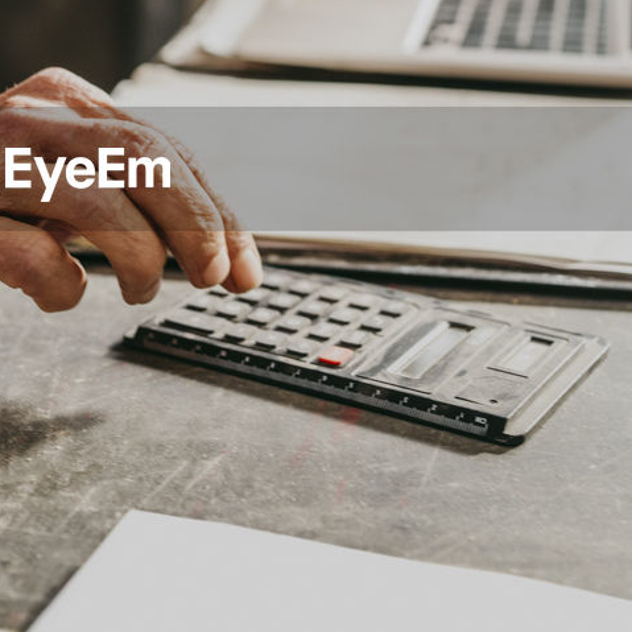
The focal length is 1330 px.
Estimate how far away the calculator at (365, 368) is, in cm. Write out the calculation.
Endpoints: (167, 310), (560, 402)
Physical size ≈ 20.7 cm
Size in the image = √((560 - 167)² + (402 - 310)²) = 404 px
Distance from the camera = focal length · physical size / size in the image = 1330 · 20.7 / 404 = 68.1 cm
